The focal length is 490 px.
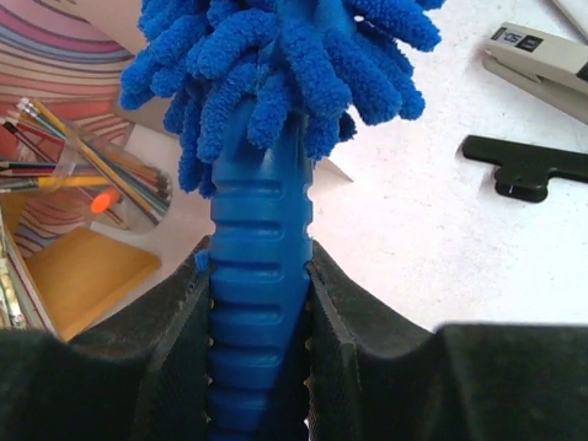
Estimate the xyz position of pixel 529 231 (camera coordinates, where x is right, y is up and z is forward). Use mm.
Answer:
(173, -8, 367)

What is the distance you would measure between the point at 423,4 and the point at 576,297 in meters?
0.30

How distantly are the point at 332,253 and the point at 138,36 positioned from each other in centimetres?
24.1

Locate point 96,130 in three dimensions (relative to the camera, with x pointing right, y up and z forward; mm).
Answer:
(-268, 122, 633)

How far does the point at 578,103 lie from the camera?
0.36m

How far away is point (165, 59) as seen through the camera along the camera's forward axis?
0.346 ft

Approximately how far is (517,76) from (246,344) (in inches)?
14.62

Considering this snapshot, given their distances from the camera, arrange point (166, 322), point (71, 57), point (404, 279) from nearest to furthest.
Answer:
point (166, 322)
point (404, 279)
point (71, 57)

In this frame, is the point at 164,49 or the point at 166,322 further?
the point at 164,49

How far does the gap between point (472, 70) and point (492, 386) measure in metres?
0.43

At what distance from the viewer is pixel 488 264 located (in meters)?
0.37

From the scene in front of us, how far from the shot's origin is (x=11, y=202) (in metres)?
0.51

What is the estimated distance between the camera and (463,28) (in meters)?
0.43

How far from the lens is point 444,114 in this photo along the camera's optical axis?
1.381ft

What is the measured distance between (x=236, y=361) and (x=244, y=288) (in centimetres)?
1.6

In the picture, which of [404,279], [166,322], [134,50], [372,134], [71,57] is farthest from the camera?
[71,57]

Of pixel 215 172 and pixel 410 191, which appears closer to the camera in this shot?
pixel 215 172

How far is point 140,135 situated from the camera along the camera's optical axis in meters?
0.60

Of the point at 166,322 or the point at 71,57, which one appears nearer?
the point at 166,322

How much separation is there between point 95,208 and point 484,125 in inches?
14.77

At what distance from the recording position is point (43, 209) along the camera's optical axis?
1.835ft

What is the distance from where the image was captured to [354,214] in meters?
0.44

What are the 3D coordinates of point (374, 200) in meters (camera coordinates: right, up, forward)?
(0.070, 0.018, 0.431)
